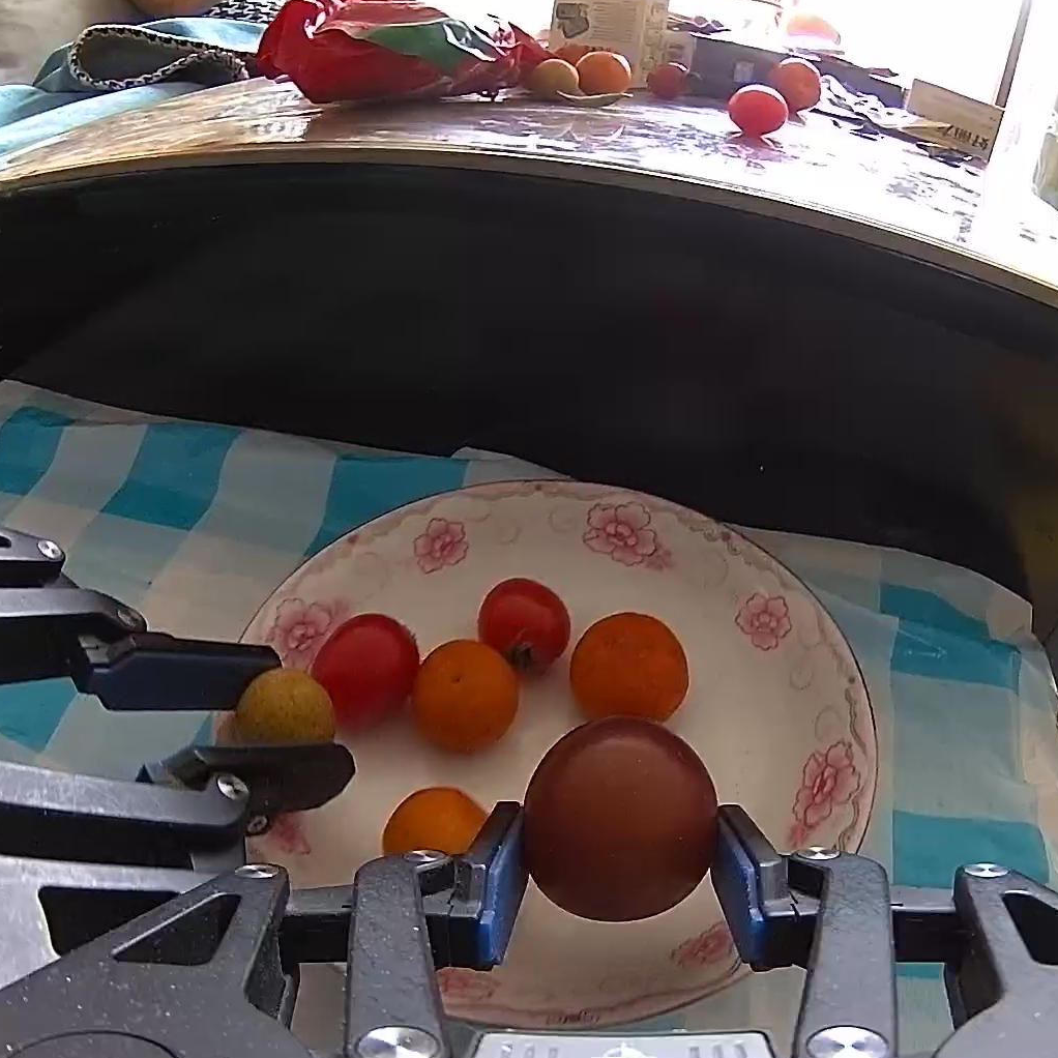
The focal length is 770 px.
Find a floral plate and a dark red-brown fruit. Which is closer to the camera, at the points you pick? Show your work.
Floral plate: at (818, 678), depth ≈ 21.6 cm
Dark red-brown fruit: at (621, 818), depth ≈ 12.4 cm
Compare the depths: 12.4 < 21.6
Closer to the camera: dark red-brown fruit
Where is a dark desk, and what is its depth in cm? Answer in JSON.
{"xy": [626, 164], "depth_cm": 19.8}
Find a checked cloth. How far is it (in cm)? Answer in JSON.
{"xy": [138, 487], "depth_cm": 28.0}
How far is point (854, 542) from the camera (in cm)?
28.7
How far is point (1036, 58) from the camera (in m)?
1.606
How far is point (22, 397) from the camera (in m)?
0.304
